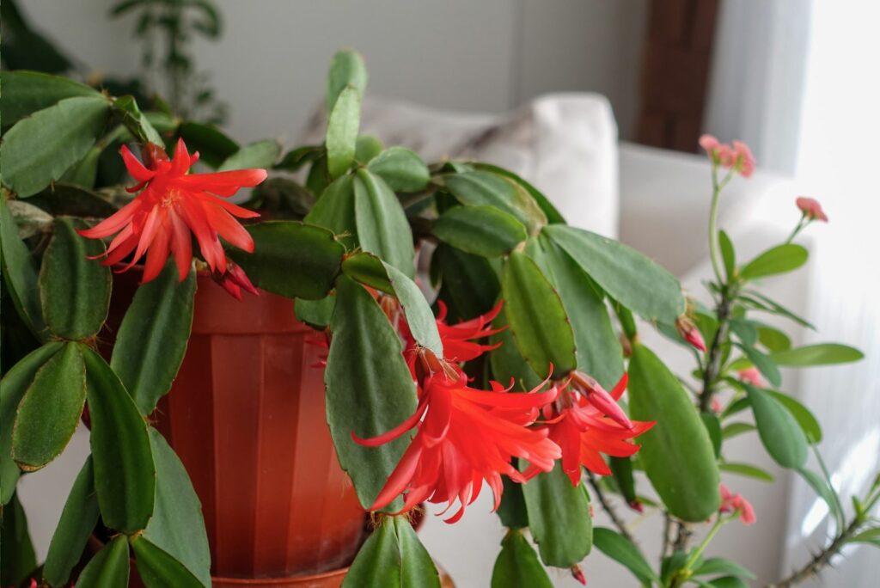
Prompt: I'd like to know the width of the red flower seen at x=464, y=443.
Response: 6.6 cm

Prompt: What's the depth to the red flower seen at x=464, y=443?
Response: 45.2 cm

Prompt: open gripper how much for the green leaf seen at x=366, y=388?
Response: 2.8 cm

Prompt: In the real world, how long is the green leaf seen at x=366, y=388?
Response: 7.0 cm

Prompt: Compute the real length of the pink flower cluster seen at x=730, y=155.
Response: 2.7 cm

